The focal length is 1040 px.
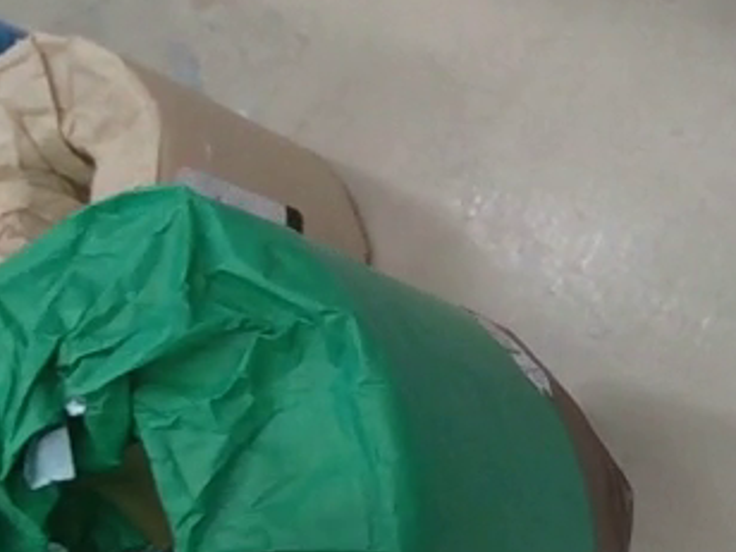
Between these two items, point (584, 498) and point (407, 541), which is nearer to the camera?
point (407, 541)

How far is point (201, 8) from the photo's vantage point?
48.0 cm

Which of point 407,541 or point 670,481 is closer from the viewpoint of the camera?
point 407,541

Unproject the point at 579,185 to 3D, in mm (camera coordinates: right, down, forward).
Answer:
(79, -33, 379)

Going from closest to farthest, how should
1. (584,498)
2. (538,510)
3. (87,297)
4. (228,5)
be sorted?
(87,297) → (538,510) → (584,498) → (228,5)

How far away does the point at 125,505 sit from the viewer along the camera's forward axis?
0.171 m

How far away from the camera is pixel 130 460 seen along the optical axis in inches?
6.72

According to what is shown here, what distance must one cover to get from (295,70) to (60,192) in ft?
0.414

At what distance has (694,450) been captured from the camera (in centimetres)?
34.5

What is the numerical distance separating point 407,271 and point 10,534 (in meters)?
0.257

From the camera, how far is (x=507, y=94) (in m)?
0.399

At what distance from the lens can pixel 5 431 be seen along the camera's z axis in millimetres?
168

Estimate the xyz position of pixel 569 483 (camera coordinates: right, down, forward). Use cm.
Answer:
(4.3, 4.4, 21.5)

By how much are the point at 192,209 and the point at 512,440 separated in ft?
0.240

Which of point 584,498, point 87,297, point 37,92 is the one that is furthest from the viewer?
point 37,92

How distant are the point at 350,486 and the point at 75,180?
242mm

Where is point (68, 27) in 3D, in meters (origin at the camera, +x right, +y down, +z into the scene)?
(-0.144, -0.120, 0.520)

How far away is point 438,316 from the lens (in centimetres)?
20.6

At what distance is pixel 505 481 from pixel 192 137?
17.9 cm

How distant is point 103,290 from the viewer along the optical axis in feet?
0.565

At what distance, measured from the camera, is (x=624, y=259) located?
0.366 meters

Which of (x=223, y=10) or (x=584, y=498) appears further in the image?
(x=223, y=10)

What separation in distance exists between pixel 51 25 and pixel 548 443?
0.401m
